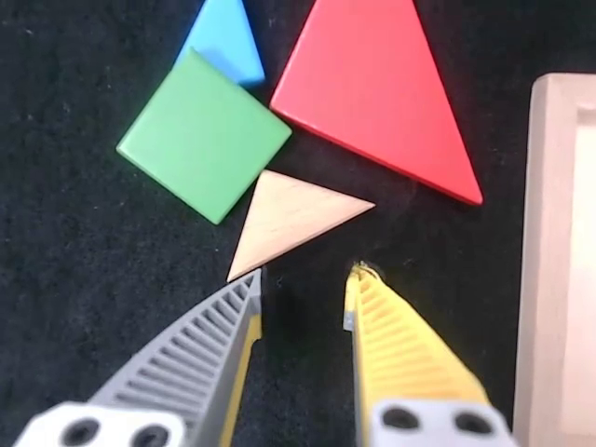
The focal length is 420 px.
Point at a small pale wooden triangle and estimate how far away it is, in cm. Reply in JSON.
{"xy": [293, 219], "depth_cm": 12.3}
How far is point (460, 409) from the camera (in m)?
0.07
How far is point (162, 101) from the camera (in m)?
0.12
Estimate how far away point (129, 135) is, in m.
0.12
